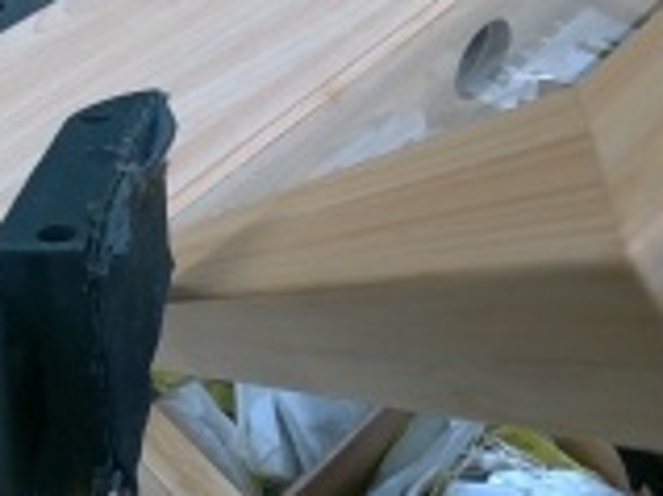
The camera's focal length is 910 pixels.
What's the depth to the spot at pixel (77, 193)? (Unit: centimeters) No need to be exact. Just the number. 9
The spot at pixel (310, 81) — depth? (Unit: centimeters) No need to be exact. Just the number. 41
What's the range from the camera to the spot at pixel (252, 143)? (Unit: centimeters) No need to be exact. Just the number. 39
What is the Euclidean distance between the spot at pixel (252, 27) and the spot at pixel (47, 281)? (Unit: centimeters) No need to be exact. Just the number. 38
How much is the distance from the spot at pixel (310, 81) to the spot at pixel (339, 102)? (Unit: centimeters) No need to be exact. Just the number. 13
